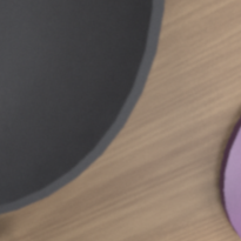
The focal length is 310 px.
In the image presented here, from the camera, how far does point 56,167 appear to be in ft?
0.300

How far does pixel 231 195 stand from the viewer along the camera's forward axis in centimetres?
12.6

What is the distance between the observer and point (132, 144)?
0.117 meters

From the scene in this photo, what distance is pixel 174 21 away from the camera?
11.1 centimetres

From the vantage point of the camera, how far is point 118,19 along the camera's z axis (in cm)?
9.2

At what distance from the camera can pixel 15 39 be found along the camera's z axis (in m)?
0.098
